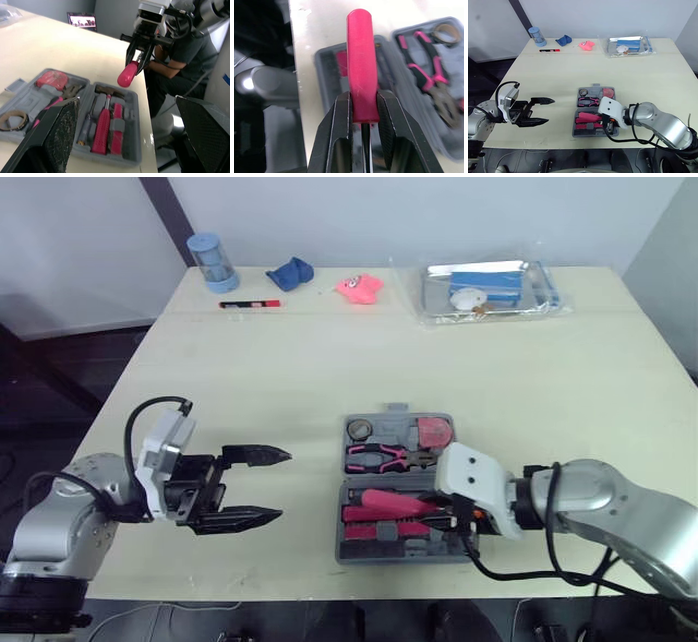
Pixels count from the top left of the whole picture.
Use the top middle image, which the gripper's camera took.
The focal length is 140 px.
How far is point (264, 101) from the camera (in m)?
0.305
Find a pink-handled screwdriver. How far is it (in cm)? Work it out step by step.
Position in the image: (360, 61)
Opposite edges: (350, 91), (376, 89)
Size in pixels = √((376 - 350)² + (91 - 89)²) = 26 px
True size ≈ 1.8 cm
Distance from the camera = focal length × true size / size in pixels = 140 × 1.8 / 26 = 9.7 cm
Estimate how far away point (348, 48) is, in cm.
10.4
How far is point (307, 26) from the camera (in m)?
0.267
